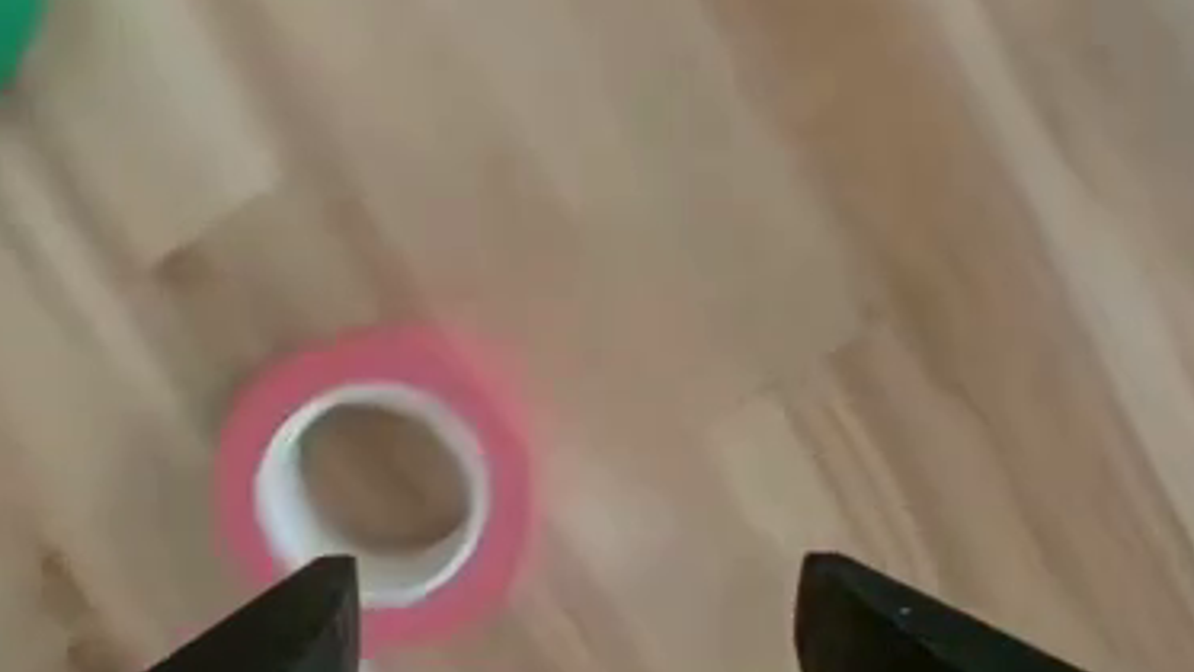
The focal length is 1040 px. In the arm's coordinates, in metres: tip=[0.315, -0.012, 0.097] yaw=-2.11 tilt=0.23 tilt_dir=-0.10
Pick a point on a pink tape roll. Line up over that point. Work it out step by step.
Pink tape roll: pixel (401, 369)
Spot straight below the gripper: (600, 427)
Gap right in the image: about -0.037 m
Gap up in the image: about 0.015 m
Image right, in the arm's axes = (cos(yaw), sin(yaw)) = (cos(-2.11), sin(-2.11)) = (-0.513, -0.858)
Image up, in the arm's axes = (-sin(yaw), cos(yaw)) = (0.858, -0.513)
Move = gap right * image right + gap up * image up = -0.037 * (-0.513, -0.858) + 0.015 * (0.858, -0.513) = (0.032, 0.024) m
Goal = tip + move = (0.315, -0.012) + (0.032, 0.024) = (0.347, 0.012) m
Length of the move = sqrt(0.032^2 + 0.024^2) = 0.040 m
Lined up before the move (within 0.02 m)? 0.040 >= 0.02, so no
